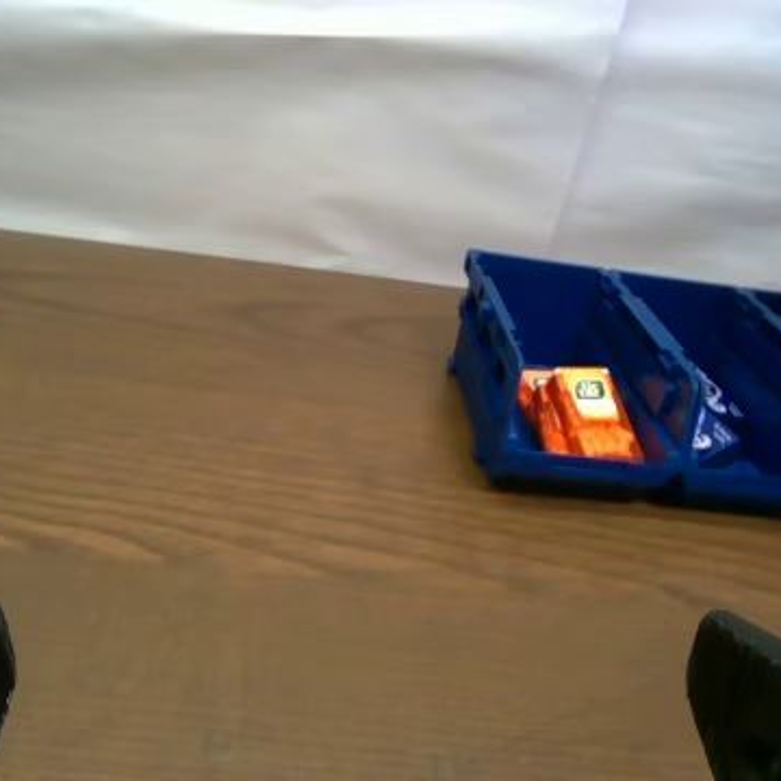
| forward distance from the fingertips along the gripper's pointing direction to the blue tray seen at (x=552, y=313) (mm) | 403 |
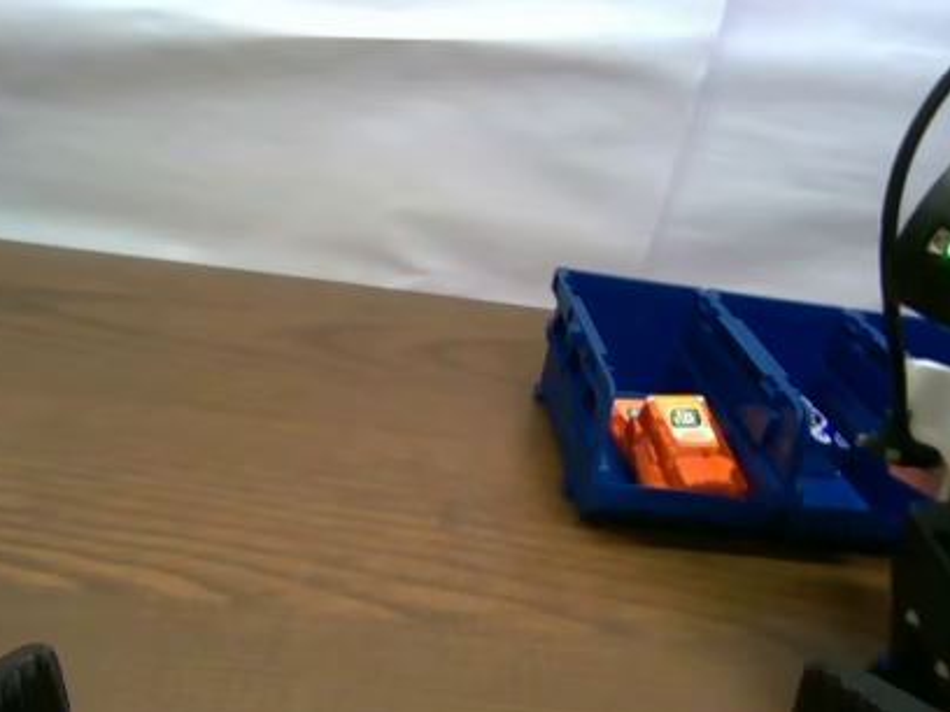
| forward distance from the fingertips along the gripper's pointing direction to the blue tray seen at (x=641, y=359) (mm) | 404 |
